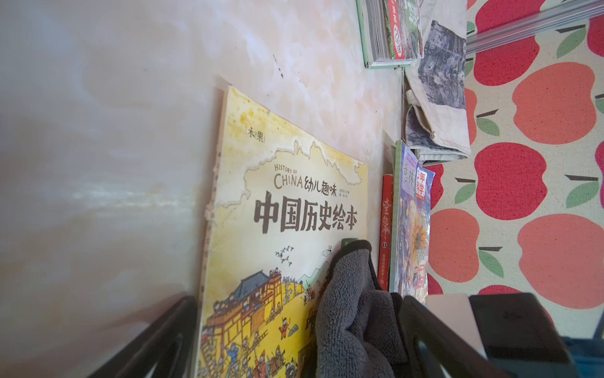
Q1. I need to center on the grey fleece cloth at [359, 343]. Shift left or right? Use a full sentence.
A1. From the hand's current position, the grey fleece cloth at [359, 343] is to the right.

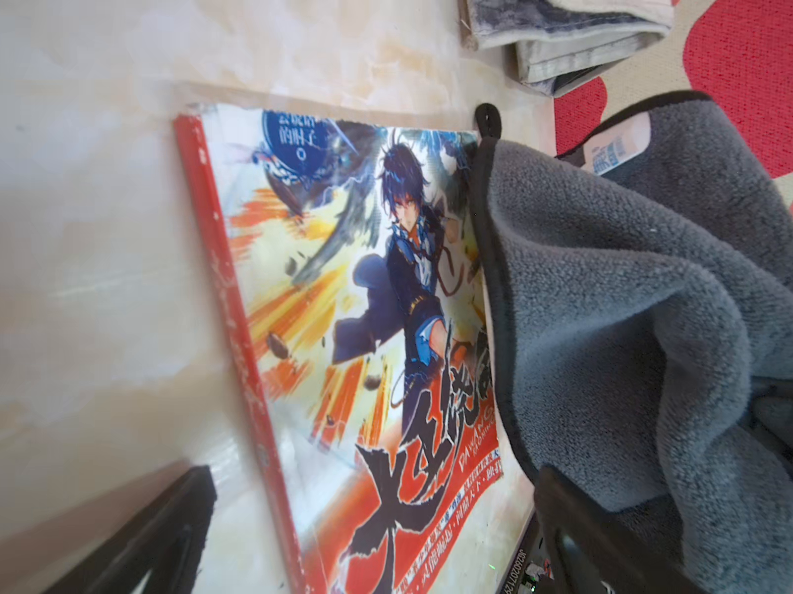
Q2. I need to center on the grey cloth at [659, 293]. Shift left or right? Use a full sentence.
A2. From the hand's current position, the grey cloth at [659, 293] is to the right.

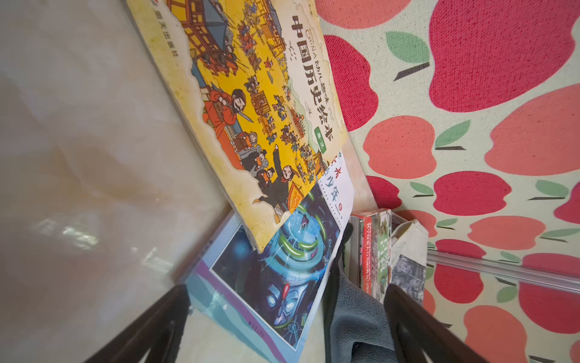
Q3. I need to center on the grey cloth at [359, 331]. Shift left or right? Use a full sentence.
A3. From the hand's current position, the grey cloth at [359, 331] is to the right.

